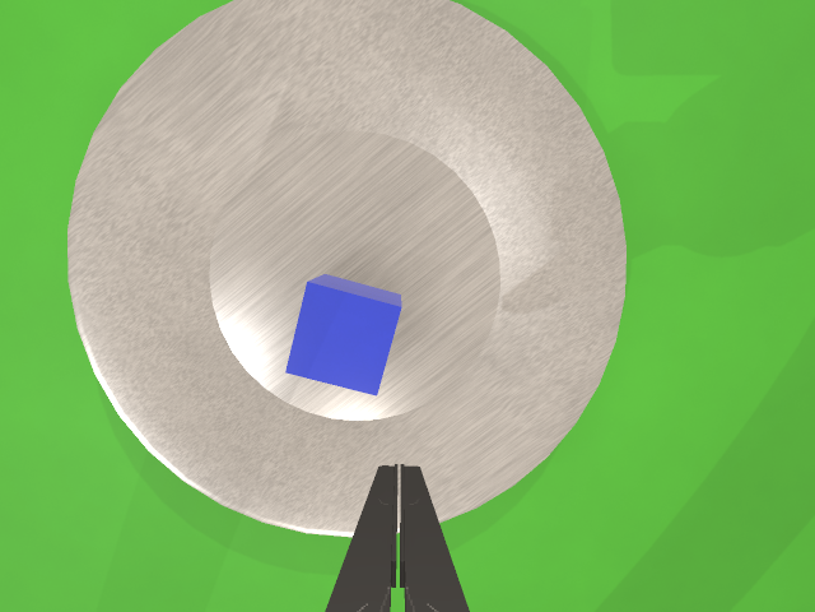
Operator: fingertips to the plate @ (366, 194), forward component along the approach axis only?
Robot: 89 mm ahead.
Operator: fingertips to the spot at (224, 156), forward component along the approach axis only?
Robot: 84 mm ahead.
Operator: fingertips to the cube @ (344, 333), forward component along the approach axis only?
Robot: 50 mm ahead.
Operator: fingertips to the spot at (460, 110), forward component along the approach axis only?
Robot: 83 mm ahead.
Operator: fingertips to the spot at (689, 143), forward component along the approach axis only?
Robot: 95 mm ahead.
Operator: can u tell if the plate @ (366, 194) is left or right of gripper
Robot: Left, as far as I can tell.
